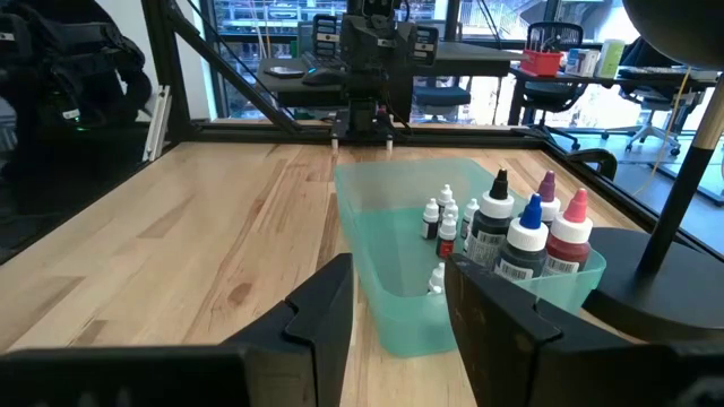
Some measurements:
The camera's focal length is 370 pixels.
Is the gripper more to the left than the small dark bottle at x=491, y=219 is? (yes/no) Yes
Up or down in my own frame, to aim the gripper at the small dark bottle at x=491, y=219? The gripper should go down.
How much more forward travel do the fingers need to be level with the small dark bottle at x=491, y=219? The small dark bottle at x=491, y=219: 194 millimetres.
